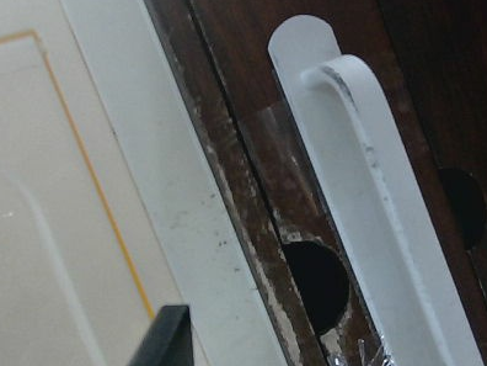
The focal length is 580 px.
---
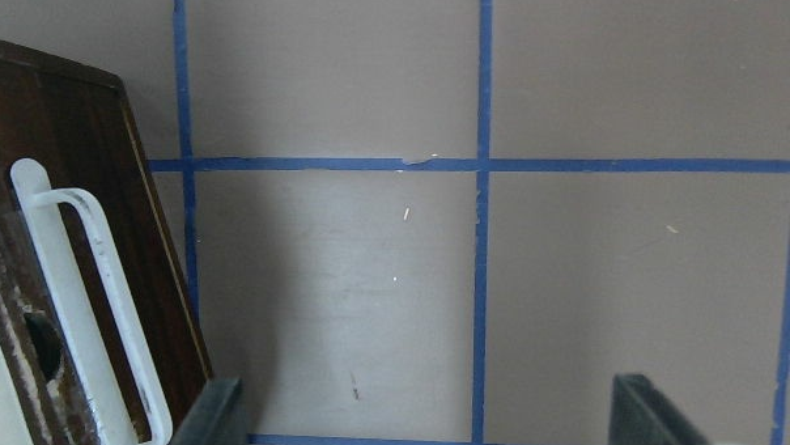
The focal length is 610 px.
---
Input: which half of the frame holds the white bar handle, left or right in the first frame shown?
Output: right
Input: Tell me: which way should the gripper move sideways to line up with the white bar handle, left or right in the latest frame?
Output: left
